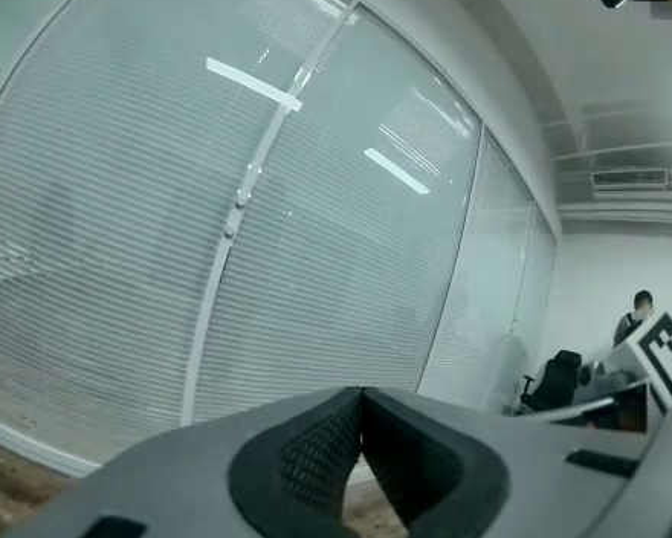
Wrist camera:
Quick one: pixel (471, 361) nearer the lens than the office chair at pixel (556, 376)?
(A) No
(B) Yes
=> B
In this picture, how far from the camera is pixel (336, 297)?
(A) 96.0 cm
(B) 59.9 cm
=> A
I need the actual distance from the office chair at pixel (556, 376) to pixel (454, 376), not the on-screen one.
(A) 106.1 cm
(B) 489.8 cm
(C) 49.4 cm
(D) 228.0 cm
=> D
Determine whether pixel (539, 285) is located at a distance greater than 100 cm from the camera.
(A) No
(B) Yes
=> B
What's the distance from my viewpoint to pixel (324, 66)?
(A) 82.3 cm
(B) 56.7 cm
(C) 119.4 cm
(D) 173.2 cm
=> A
